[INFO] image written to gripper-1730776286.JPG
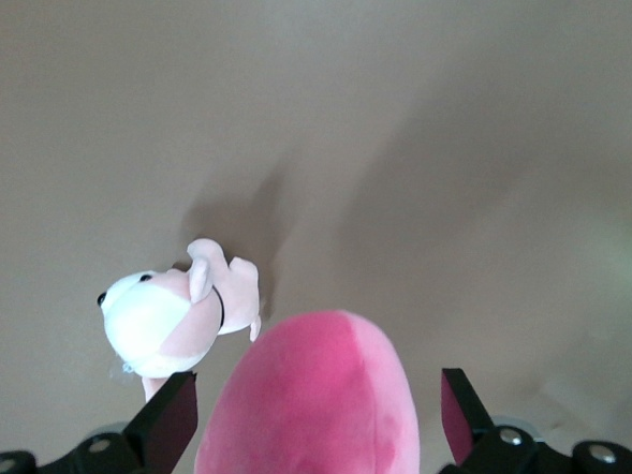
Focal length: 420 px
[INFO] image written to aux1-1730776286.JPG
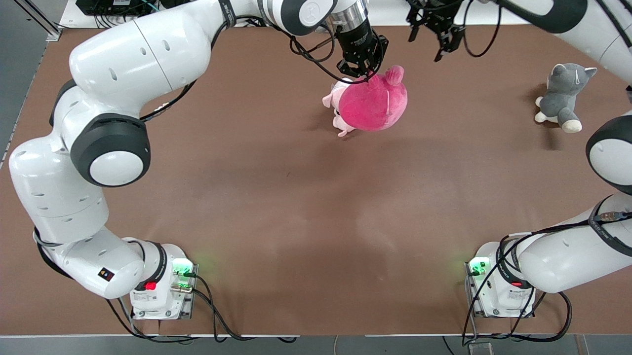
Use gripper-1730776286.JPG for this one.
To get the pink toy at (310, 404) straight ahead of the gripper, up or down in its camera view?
In the picture, down.
